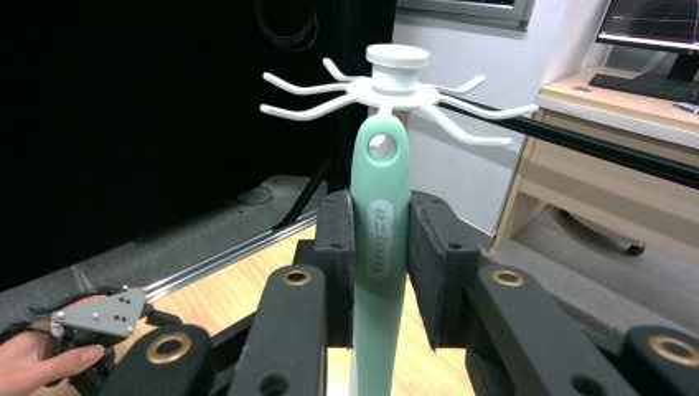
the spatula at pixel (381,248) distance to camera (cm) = 10.8
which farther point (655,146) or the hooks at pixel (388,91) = point (655,146)
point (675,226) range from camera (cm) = 112.2
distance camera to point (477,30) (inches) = 51.7
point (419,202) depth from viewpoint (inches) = 3.8
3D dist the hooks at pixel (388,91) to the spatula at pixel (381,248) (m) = 0.071
